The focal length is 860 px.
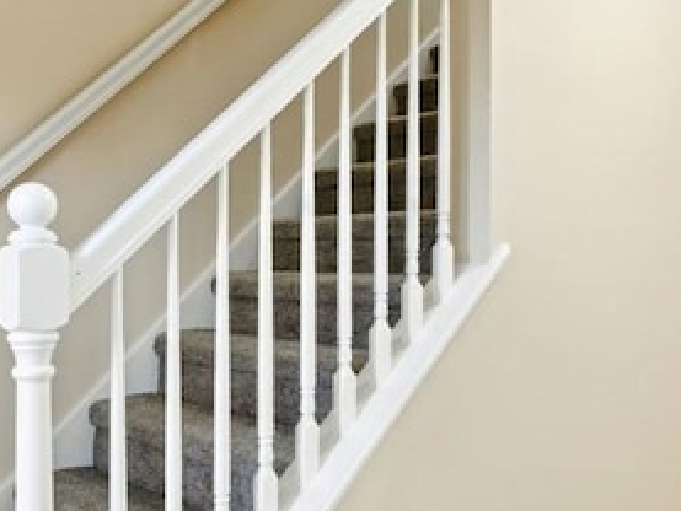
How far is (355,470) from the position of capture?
63.1 inches

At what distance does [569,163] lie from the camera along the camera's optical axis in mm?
2139

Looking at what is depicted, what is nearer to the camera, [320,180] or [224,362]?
[224,362]

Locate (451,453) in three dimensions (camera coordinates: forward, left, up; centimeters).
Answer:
(183, -23, -42)

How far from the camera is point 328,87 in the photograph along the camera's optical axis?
3234 millimetres

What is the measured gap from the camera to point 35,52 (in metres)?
2.38

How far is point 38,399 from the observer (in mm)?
1168

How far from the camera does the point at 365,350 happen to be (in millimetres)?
2083

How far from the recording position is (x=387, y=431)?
1672 mm

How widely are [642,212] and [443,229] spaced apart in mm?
802

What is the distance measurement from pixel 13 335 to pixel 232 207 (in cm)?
173

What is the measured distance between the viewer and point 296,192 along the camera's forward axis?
310cm

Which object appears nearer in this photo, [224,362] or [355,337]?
[224,362]

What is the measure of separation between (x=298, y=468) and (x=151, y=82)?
4.91ft

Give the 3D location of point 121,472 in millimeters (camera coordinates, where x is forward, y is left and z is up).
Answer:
(1332, 343, -342)

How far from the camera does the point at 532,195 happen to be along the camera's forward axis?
6.67 ft

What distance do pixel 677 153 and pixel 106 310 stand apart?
1.73 m

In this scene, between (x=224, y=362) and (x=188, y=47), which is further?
(x=188, y=47)

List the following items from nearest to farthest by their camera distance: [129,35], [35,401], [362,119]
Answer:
1. [35,401]
2. [129,35]
3. [362,119]

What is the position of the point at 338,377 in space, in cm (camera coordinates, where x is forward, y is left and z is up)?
(166, 1, -24)

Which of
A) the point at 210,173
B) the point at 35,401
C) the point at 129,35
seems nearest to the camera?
the point at 35,401

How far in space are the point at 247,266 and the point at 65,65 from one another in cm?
88

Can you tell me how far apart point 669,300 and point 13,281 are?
194 cm
